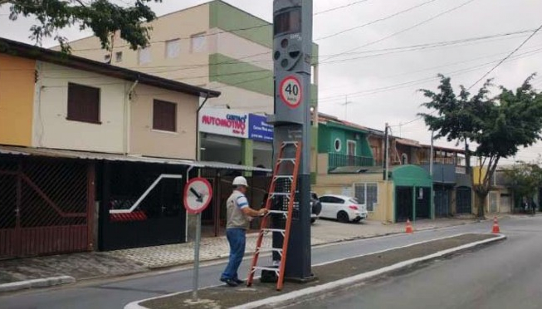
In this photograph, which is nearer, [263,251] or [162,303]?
[162,303]

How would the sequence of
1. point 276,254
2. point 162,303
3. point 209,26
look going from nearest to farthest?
1. point 162,303
2. point 276,254
3. point 209,26

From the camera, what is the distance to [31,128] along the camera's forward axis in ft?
47.7

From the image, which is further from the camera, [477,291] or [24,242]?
[24,242]

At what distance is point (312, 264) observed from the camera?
507 inches

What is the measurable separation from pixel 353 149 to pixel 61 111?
2785 cm

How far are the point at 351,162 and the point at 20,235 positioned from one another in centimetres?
2883

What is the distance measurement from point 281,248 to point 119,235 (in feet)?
25.7

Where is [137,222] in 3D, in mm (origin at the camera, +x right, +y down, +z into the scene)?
(-3918, 1983, 16297)

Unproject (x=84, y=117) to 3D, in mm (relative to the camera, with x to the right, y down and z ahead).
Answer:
(-5386, -1080, 16109)

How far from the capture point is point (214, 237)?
19.5 metres

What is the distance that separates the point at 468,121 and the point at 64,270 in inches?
1289

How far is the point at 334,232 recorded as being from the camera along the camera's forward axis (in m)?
23.7

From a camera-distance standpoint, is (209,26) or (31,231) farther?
(209,26)

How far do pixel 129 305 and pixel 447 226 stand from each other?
2723cm

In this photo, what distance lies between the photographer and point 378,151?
1736 inches

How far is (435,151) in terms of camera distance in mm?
50938

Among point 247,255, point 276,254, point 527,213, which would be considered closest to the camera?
point 276,254

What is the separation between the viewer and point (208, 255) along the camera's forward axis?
15328mm

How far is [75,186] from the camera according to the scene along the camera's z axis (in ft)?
49.3

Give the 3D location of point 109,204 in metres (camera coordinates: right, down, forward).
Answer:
(-4.52, 1.39, 15.53)

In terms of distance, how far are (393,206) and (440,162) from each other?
1994 centimetres

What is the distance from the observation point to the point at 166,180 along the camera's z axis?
17609 millimetres
